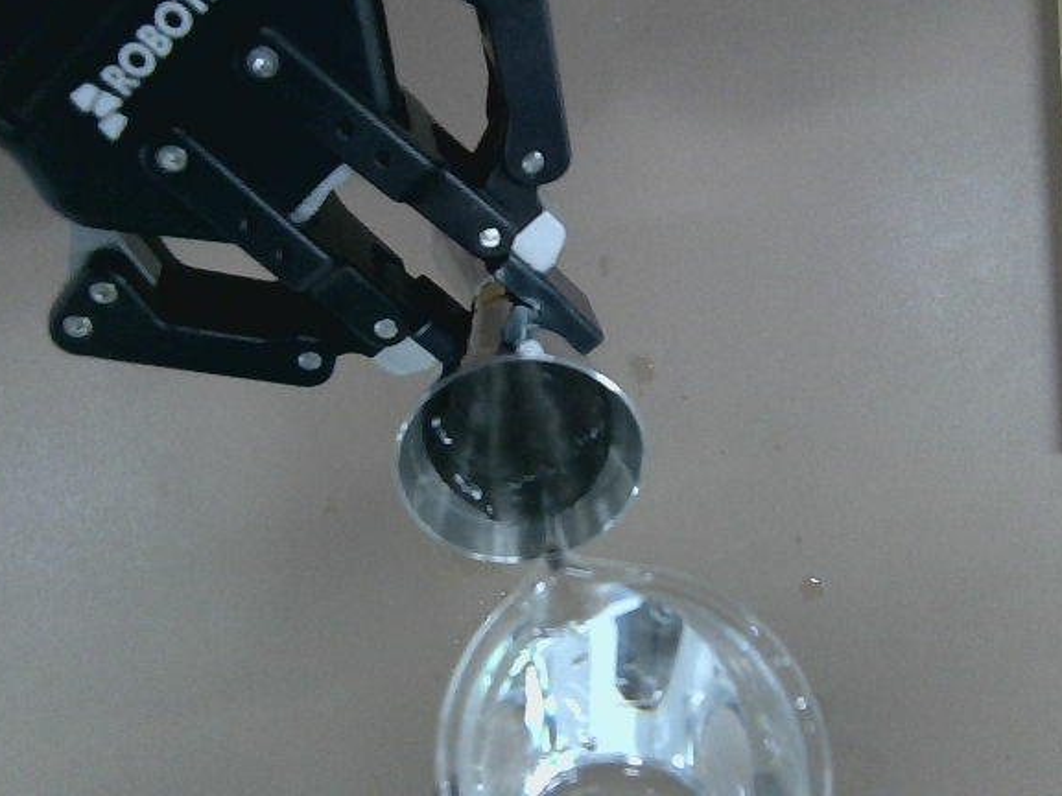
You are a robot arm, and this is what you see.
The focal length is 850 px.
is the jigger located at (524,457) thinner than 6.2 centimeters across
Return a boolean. true
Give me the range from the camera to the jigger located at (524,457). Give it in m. 0.173
